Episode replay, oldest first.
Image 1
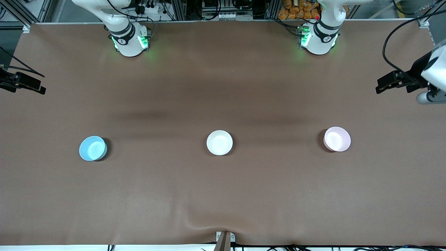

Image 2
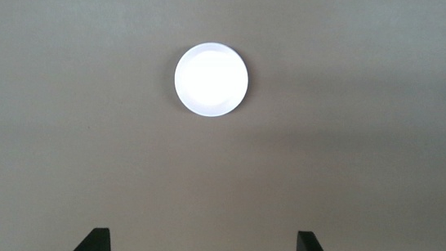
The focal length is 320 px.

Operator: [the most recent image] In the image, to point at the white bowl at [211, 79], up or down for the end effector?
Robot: up
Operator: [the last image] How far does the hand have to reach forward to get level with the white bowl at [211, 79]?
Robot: 0.404 m
